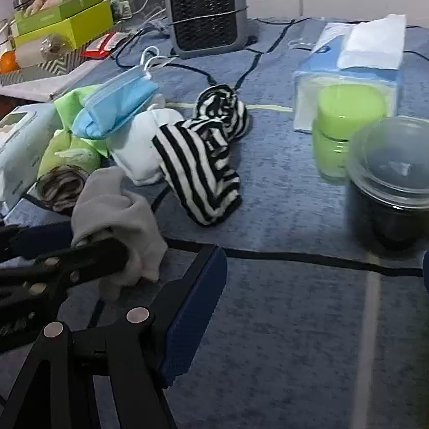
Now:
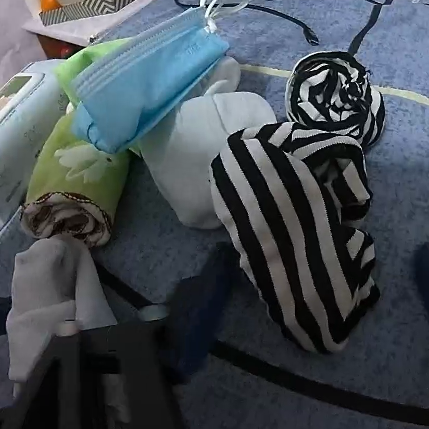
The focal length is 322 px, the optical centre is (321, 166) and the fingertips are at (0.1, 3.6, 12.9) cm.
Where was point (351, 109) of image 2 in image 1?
[226, 114]
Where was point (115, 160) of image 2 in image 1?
[93, 155]
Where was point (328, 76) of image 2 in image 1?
[215, 99]
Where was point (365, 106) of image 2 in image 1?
[233, 111]
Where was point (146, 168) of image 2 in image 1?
[110, 158]
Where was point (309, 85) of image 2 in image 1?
[205, 106]
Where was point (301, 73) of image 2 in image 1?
[200, 100]
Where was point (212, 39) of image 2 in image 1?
[149, 82]
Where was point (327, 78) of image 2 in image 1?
[214, 100]
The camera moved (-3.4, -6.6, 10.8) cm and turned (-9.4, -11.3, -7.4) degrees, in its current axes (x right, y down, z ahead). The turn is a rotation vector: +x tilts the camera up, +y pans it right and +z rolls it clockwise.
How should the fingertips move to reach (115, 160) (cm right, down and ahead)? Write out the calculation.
Match in image 1: (93, 155)
Lens distortion: too large to triangulate
Depth ≈ 14.4 cm
Right of the camera ≈ -10.8 cm
Down from the camera ≈ -0.3 cm
Offset = (right, down, depth) − fingertips = (-10.8, -0.3, 14.4) − (0.1, 3.6, 12.9) = (-10.9, -3.9, 1.5) cm
If I closed now, would that point be between the fingertips? no
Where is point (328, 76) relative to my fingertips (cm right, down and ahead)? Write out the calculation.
Match in image 1: (215, 99)
Lens distortion: too large to triangulate
Depth ≈ 16.4 cm
Right of the camera = (x − centre x) × depth ÷ focal length = (328 − 321) × 16.4 ÷ 322 = 0.4 cm
Down from the camera = (y − centre y) × depth ÷ focal length = (76 − 166) × 16.4 ÷ 322 = -4.6 cm
Offset = (right, down, depth) − fingertips = (0.4, -4.6, 16.4) − (0.1, 3.6, 12.9) = (0.3, -8.2, 3.5) cm
If I closed now, would that point be between the fingertips? no
